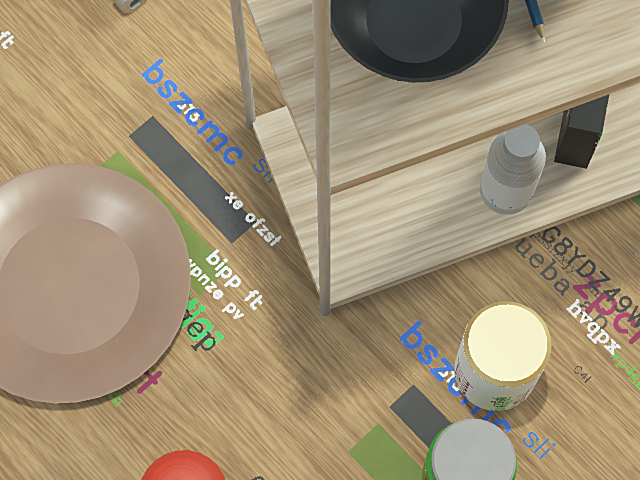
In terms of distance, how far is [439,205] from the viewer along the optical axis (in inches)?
58.03

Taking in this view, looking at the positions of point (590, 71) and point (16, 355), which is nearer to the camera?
point (590, 71)

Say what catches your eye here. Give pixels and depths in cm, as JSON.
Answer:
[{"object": "plate", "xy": [85, 282], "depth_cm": 146.7}, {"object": "can", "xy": [502, 355], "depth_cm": 133.5}]

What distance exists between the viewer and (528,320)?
1344 mm

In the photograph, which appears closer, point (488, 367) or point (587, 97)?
point (587, 97)

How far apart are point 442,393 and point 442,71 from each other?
0.391 m

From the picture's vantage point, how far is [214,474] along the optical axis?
1.359 meters

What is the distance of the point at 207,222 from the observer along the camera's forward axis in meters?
1.488

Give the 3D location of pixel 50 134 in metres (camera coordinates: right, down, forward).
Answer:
(-0.256, -0.100, 1.515)

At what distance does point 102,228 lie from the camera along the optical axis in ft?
4.863

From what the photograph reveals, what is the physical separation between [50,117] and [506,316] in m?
0.484

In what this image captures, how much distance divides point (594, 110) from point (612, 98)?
107 millimetres

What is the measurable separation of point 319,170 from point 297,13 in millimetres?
153

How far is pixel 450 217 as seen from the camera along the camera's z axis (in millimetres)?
1470

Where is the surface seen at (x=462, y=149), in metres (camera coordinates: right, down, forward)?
(0.133, -0.084, 1.490)

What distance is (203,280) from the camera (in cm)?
147.1

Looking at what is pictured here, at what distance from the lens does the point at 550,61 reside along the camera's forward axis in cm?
117.0

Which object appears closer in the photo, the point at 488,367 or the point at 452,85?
the point at 452,85
